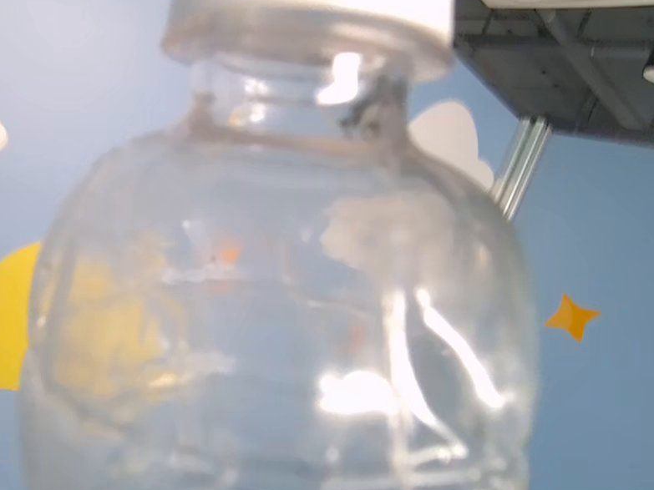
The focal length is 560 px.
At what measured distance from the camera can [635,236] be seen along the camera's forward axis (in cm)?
76.3

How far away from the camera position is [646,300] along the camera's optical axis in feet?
2.443

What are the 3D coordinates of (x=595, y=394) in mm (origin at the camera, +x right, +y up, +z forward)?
(304, -167, 753)

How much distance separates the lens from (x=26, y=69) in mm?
337

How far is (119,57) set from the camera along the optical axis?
38.3cm

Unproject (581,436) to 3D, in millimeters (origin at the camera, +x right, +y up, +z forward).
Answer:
(291, -214, 752)

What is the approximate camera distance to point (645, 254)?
754mm

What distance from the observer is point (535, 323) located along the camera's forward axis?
805mm

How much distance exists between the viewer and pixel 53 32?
34.3cm

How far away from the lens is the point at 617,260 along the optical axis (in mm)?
769

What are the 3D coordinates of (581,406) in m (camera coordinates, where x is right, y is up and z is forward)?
(0.293, -0.182, 0.758)

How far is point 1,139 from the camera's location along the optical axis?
0.338 metres
